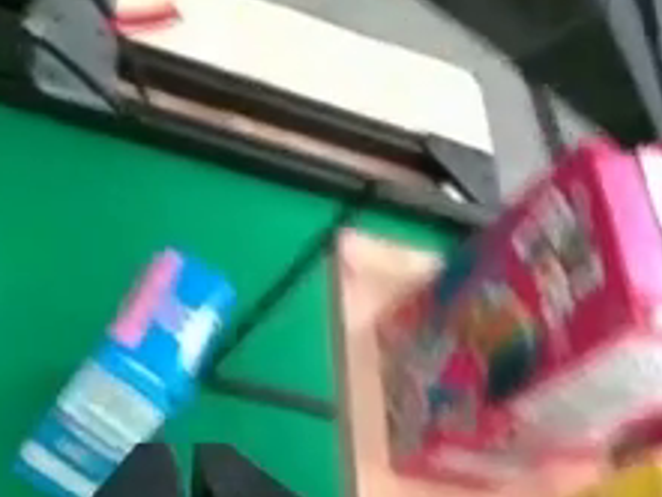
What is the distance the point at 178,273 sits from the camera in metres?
0.406

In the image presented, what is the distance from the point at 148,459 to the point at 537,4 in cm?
18.8

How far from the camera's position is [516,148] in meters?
2.294

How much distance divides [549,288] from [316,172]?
347 millimetres

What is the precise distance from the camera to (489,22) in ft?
0.863

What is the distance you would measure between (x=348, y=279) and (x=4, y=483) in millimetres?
189

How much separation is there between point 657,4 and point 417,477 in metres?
0.197

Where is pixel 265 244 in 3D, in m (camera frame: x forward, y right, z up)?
(0.624, -0.044, 0.003)

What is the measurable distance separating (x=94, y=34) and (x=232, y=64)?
0.410ft

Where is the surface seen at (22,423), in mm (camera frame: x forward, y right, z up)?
(464, -153, -87)

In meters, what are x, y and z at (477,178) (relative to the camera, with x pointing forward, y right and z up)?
(0.746, 0.100, 0.049)

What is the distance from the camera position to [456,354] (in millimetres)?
368

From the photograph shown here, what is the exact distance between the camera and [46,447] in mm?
418

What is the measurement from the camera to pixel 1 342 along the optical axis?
48.3 centimetres

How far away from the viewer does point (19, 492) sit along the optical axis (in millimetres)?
443

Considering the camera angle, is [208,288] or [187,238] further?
[187,238]

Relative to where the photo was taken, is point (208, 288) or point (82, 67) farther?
point (82, 67)

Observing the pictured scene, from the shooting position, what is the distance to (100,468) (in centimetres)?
41.5

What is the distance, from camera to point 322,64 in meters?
0.757
